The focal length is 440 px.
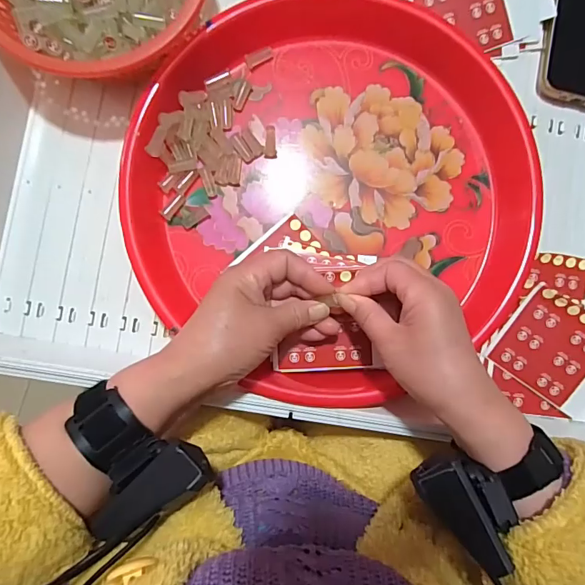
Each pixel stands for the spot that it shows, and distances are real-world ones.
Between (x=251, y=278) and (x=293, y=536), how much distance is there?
17.0 cm

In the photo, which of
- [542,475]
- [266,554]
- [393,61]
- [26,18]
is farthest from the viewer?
[393,61]

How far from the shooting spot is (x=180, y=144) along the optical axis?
0.37 m

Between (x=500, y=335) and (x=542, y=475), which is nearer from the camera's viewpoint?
(x=542, y=475)

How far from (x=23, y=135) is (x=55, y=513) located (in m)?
0.31

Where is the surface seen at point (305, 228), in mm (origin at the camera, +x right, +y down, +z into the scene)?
(12, -56, 379)

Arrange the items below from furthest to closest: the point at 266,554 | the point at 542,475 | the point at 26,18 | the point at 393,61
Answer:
the point at 393,61 > the point at 26,18 > the point at 542,475 > the point at 266,554

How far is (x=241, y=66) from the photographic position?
38.3 cm

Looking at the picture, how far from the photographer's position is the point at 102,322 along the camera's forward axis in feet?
1.25

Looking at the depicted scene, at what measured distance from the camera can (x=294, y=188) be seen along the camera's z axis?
1.247ft

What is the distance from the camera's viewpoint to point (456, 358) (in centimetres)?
26.8

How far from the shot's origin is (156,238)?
14.36 inches

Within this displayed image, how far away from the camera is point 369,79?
388mm

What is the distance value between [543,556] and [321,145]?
0.33 m

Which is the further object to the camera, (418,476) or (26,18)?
(26,18)

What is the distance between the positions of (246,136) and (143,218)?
112mm

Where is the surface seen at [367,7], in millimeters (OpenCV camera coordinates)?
(65, -246, 377)

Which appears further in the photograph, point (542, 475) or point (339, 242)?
point (339, 242)

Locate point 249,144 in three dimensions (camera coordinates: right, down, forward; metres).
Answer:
(-0.036, -0.127, 0.379)

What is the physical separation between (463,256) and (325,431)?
203 millimetres

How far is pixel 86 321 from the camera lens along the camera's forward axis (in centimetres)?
38.1

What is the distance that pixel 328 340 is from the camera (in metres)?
0.36

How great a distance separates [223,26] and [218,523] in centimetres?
37.0
